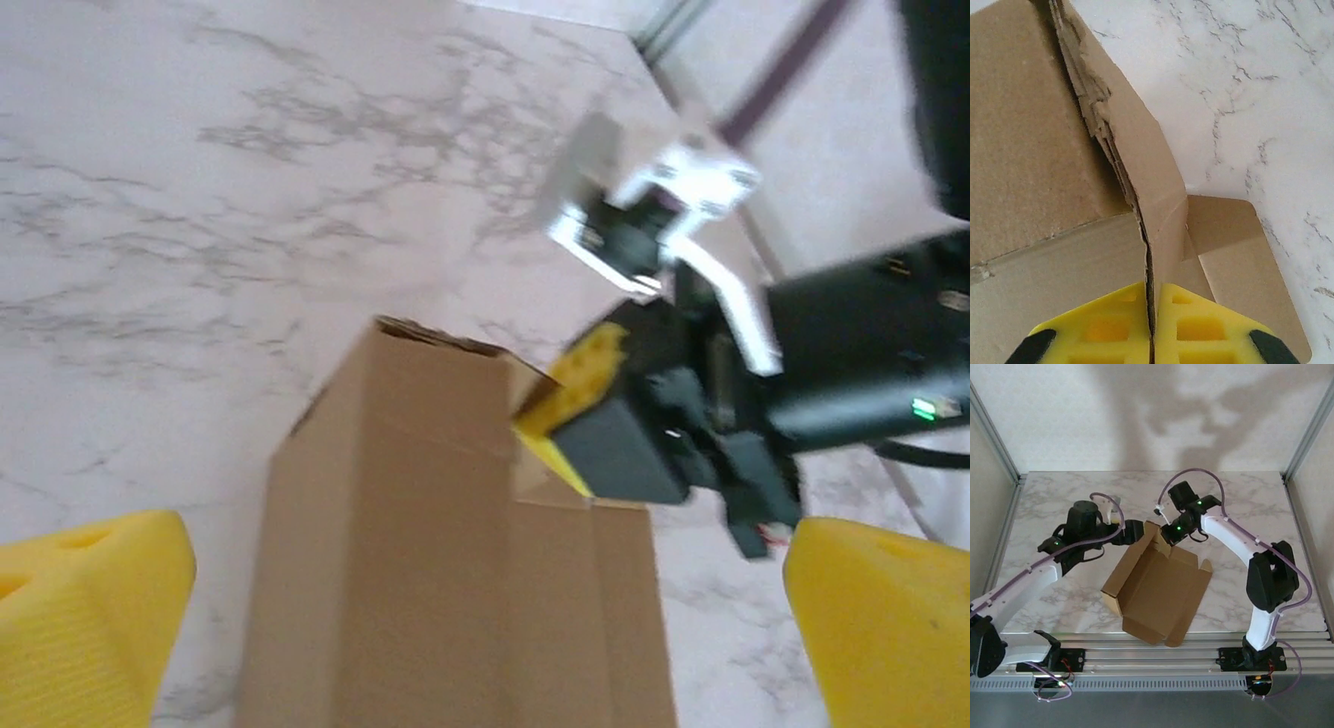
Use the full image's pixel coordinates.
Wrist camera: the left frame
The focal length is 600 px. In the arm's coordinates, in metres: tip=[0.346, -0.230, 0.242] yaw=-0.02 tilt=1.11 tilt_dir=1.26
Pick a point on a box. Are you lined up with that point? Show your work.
Box: pixel (440, 576)
Spot straight below the gripper: (339, 602)
Error right in the picture: about 0.028 m
Error up in the picture: about 0.009 m
Picture right, in the arm's axes = (cos(yaw), sin(yaw)) = (cos(-0.02), sin(-0.02)) = (1.000, -0.020)
Picture up, in the arm's axes = (-sin(yaw), cos(yaw)) = (0.020, 1.000)
Move = error right * picture right + error up * picture up = 0.028 * (1.000, -0.020) + 0.009 * (0.020, 1.000) = (0.028, 0.008) m
Target = tip + move = (0.346, -0.230) + (0.028, 0.008) = (0.374, -0.222) m
Distance to move = sqrt(0.028^2 + 0.008^2) = 0.029 m
Lined up (within 0.02 m)? 0.029 >= 0.02, so no
